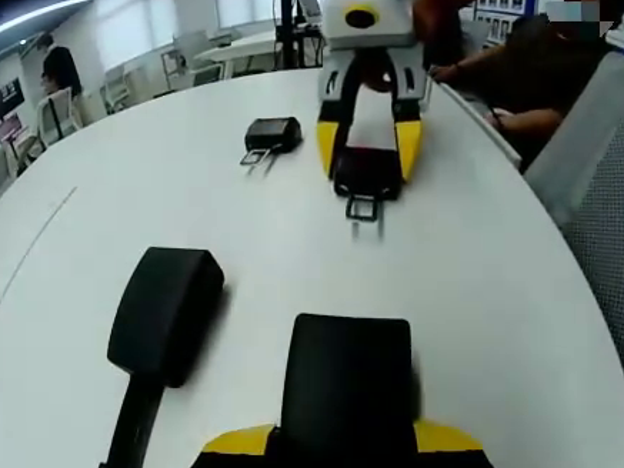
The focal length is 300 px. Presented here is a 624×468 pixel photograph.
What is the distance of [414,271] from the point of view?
17.1 cm

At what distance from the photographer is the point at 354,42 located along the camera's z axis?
0.742ft

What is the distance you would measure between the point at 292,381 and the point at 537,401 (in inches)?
4.86

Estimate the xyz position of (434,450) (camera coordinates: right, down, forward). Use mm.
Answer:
(37, 65, 69)

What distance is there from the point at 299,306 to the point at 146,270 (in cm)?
9.0

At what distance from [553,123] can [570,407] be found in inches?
26.19

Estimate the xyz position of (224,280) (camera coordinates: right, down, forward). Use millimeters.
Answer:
(-54, 28, 180)

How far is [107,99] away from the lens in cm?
316.3

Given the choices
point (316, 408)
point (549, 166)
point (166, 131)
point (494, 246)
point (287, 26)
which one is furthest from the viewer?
point (287, 26)

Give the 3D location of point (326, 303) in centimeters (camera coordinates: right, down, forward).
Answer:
(0.8, 3.8, 16.1)

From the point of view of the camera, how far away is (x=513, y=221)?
0.198 meters

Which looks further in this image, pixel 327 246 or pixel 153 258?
pixel 327 246

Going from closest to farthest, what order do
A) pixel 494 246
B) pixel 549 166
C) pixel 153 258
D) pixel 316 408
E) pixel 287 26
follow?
pixel 316 408 < pixel 153 258 < pixel 494 246 < pixel 549 166 < pixel 287 26

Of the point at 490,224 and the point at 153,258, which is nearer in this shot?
the point at 153,258

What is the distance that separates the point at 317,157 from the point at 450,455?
25.9 cm

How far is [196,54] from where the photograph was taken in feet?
6.266

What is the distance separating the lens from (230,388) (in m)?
0.129

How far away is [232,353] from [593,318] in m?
0.227

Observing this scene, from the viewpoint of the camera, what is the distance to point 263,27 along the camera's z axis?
338.2 cm

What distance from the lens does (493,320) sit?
5.52 inches

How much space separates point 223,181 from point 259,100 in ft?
0.822

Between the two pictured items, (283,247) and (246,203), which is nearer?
(283,247)

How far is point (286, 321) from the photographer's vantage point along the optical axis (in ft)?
0.509
